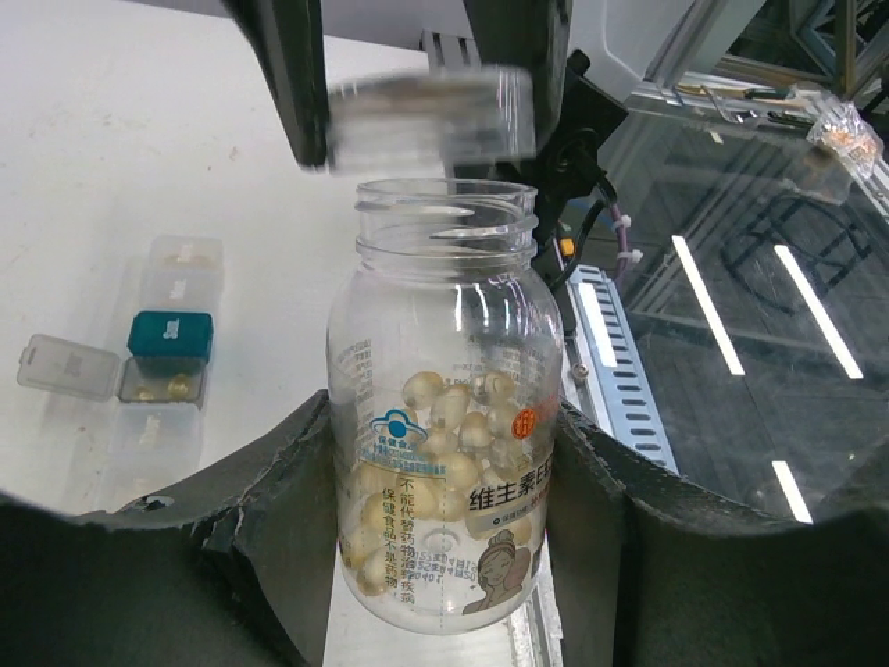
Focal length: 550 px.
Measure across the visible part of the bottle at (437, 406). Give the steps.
Actual size ≈ 4.6 cm
Edge pixels: (332, 406), (557, 406)
Apparent size = 557 - 332 = 225 px
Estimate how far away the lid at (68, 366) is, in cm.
26.4
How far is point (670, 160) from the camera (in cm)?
55.9
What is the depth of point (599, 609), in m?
0.087
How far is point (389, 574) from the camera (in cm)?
11.5
